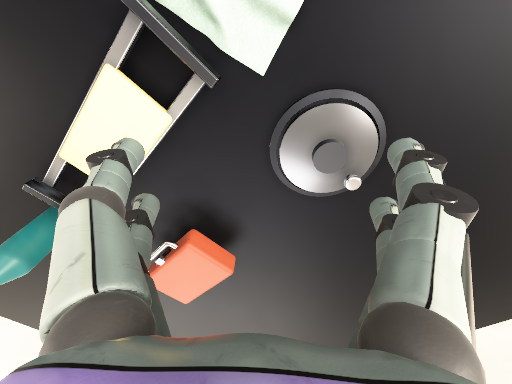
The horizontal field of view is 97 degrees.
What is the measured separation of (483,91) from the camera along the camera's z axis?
0.980 ft

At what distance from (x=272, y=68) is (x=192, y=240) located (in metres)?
0.297

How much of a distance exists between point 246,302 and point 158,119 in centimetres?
48.7

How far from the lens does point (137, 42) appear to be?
0.941ft

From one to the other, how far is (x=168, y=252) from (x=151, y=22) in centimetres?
35.1

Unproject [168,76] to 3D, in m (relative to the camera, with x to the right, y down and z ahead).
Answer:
(-0.117, -0.155, 0.307)

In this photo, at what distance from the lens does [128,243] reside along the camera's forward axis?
62 millimetres

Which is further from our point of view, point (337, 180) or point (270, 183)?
point (270, 183)

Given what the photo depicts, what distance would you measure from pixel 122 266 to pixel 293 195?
0.363m

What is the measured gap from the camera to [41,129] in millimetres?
357

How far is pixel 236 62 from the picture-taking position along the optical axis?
0.964 feet

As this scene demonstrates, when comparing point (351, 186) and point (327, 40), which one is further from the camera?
point (351, 186)

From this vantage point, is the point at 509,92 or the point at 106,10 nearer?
the point at 106,10

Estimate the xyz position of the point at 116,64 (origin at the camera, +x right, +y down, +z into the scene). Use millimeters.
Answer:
(-174, -159, 285)

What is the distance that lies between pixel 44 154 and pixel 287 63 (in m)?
0.415

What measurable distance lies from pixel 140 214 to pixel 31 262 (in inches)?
14.97

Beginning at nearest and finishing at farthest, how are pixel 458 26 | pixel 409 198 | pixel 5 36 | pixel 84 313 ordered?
pixel 84 313 → pixel 409 198 → pixel 458 26 → pixel 5 36

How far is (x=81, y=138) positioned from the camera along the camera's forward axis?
1.106ft

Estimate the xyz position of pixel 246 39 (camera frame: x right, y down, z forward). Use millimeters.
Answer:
(-12, -186, 278)

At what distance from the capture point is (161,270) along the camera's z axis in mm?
428

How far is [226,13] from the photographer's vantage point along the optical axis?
0.862ft

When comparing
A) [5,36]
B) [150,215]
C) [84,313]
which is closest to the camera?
[84,313]

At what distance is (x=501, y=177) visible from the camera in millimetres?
364
